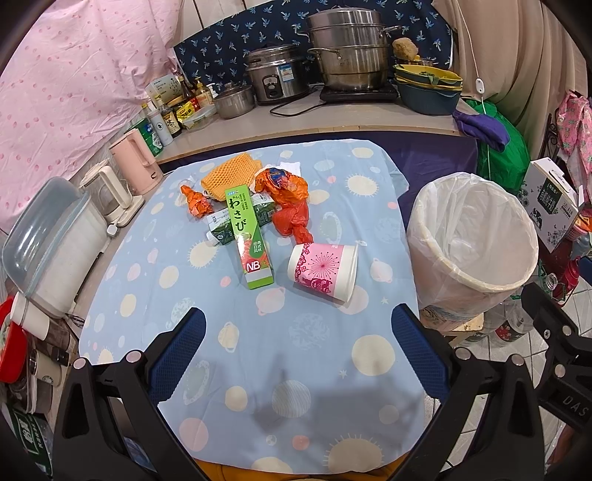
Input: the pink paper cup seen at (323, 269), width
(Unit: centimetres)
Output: roughly 8.7 centimetres
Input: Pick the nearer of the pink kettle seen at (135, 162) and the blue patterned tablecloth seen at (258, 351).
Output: The closer one is the blue patterned tablecloth.
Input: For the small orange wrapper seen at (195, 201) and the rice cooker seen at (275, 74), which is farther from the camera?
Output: The rice cooker is further.
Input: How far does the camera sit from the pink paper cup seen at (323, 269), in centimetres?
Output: Roughly 27.8 centimetres.
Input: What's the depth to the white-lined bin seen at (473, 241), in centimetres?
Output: Around 41.8 centimetres.
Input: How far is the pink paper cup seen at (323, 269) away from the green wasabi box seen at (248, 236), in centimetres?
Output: That's roughly 12.6 centimetres.
